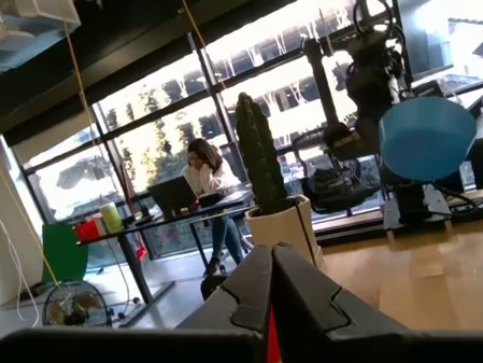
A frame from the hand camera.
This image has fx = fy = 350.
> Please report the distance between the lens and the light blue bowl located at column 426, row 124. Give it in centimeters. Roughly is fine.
About 47 cm
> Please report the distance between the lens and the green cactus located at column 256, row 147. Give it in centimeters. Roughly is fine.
About 67 cm
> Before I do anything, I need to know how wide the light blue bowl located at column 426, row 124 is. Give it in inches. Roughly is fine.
About 5 in
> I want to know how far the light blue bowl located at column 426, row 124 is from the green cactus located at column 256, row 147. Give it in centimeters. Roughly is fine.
About 30 cm
